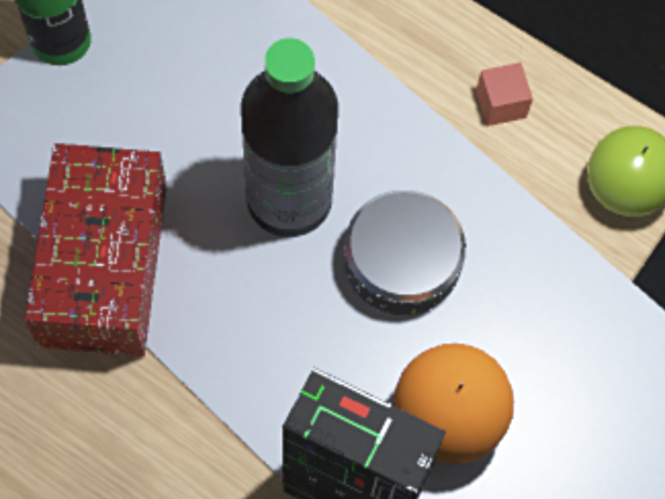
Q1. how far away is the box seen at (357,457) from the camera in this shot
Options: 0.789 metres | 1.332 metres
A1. 0.789 metres

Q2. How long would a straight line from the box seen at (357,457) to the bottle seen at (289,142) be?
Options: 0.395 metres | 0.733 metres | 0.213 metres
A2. 0.213 metres

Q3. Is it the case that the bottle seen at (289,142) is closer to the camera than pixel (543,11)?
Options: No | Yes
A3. Yes

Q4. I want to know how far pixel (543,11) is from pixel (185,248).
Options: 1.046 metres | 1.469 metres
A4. 1.046 metres

